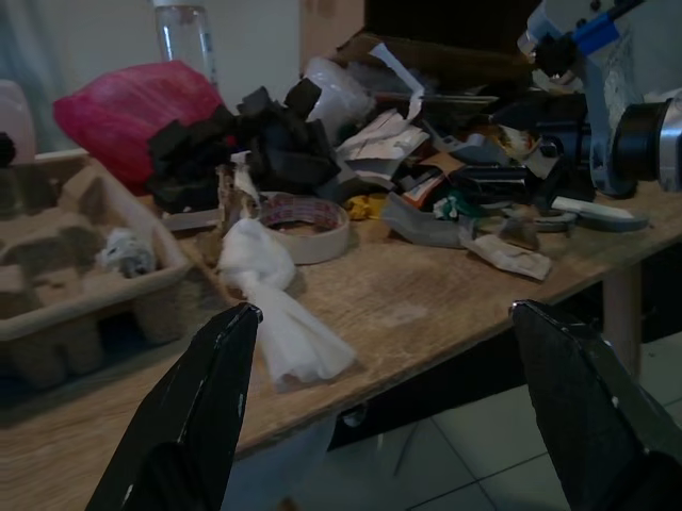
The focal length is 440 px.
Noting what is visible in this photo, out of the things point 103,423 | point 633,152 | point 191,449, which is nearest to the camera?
point 191,449

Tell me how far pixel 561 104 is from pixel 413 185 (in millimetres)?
143

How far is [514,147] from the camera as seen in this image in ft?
1.689

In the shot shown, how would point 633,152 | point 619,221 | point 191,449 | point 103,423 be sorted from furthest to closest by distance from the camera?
point 619,221, point 633,152, point 103,423, point 191,449

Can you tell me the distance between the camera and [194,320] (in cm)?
28.3

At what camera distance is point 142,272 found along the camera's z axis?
0.921 feet

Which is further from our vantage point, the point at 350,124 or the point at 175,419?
the point at 350,124

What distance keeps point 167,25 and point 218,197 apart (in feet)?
1.377

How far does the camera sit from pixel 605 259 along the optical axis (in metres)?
0.349

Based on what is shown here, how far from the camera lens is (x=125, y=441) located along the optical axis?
6.5 cm

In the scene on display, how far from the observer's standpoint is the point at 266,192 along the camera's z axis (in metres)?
0.391

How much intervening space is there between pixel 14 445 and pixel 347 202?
12.12 inches

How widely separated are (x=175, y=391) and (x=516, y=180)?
1.141 ft

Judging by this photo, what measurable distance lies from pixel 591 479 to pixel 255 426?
0.167 metres

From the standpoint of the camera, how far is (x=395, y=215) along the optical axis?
1.265ft

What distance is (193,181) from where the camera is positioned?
0.398 m

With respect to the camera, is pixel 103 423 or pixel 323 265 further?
pixel 323 265

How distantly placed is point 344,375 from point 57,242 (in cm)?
24.2

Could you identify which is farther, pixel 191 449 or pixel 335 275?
pixel 335 275

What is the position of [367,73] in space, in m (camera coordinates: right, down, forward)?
(0.020, -0.191, 0.465)

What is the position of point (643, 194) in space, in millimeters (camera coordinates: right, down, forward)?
(323, -61, 471)

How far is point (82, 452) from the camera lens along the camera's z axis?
0.190 meters

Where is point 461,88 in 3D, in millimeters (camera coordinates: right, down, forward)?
(143, -204, 543)
